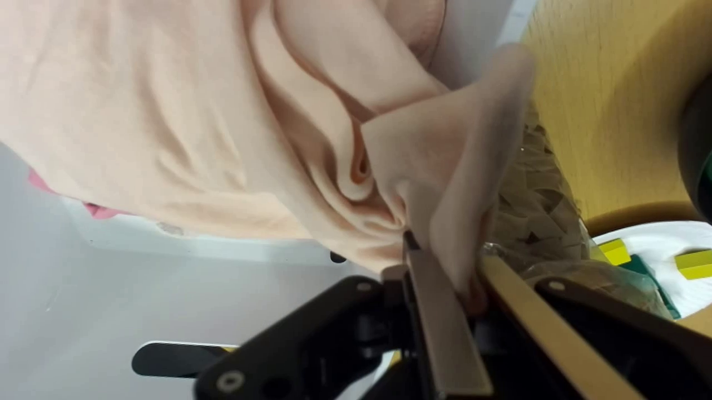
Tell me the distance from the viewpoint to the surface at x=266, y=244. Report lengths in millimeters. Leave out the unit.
405
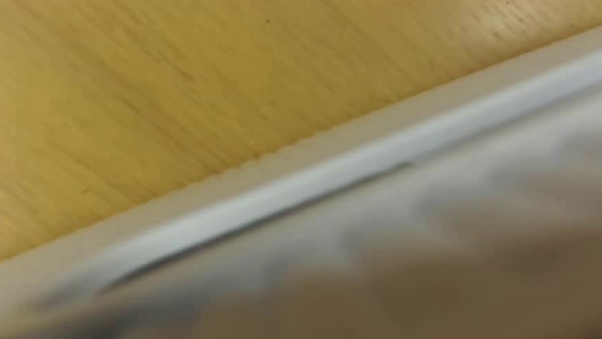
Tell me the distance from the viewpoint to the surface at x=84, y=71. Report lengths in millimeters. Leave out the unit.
160
